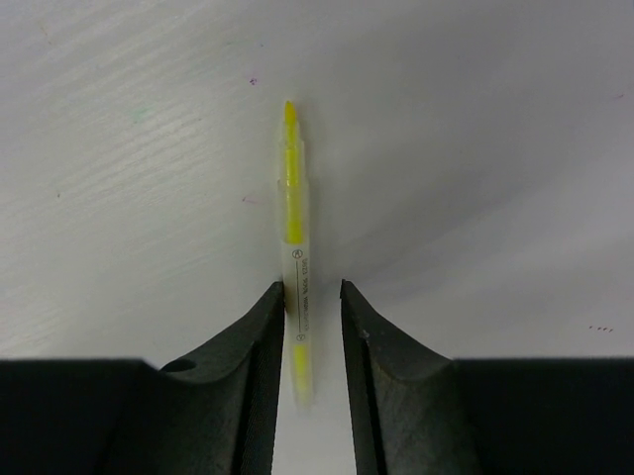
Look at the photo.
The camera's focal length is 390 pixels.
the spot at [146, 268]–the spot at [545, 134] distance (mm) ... 146
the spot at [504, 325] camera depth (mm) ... 175
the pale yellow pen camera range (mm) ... 131
